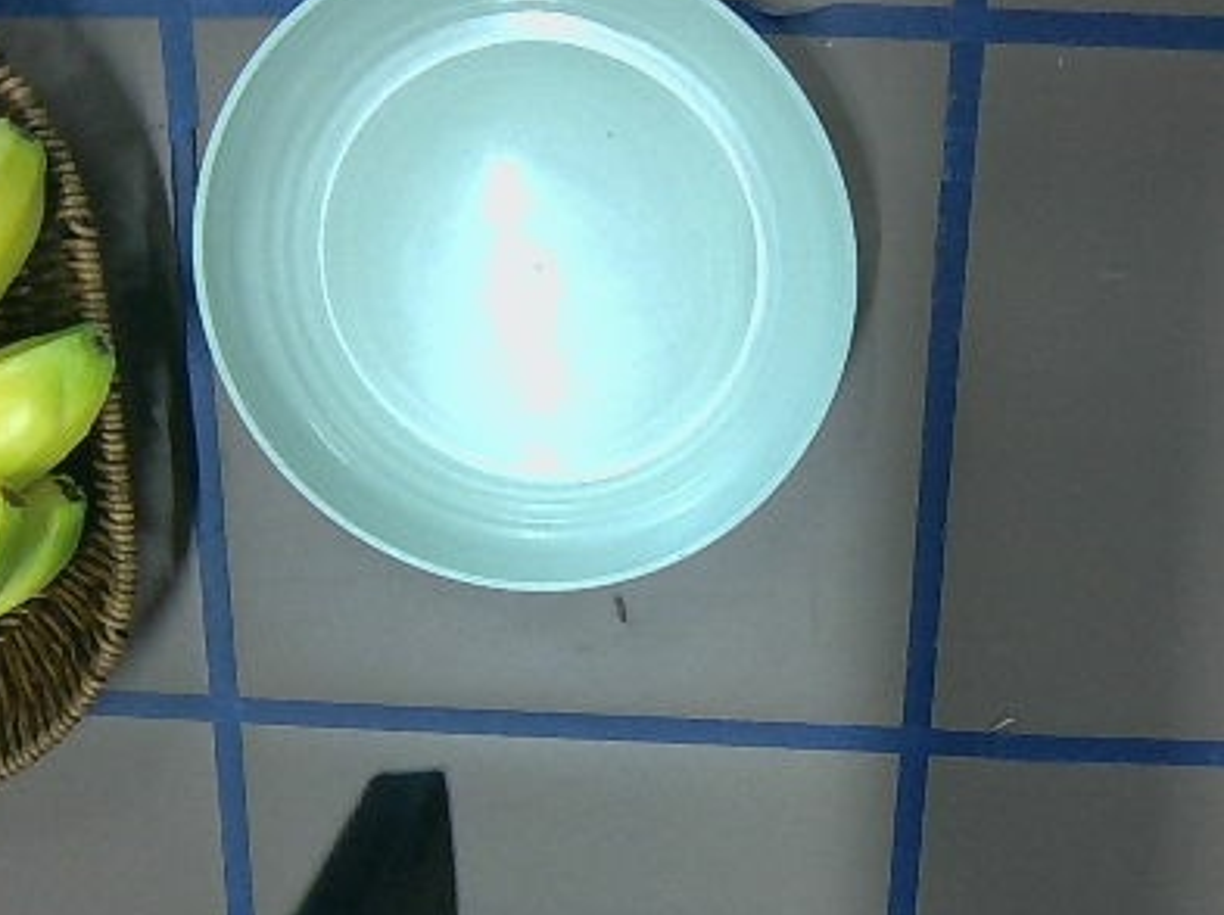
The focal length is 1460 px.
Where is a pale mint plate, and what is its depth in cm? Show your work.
Location: (524, 222)
Endpoints: (194, 258), (854, 258)
Apparent size = 854 - 194 = 660 px
Actual size ≈ 19.6 cm
Distance = focal length · actual size / apparent size = 1460 · 19.6 / 660 = 43.4 cm
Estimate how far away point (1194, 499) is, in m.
0.472
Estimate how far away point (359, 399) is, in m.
0.459
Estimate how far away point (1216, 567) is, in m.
0.479
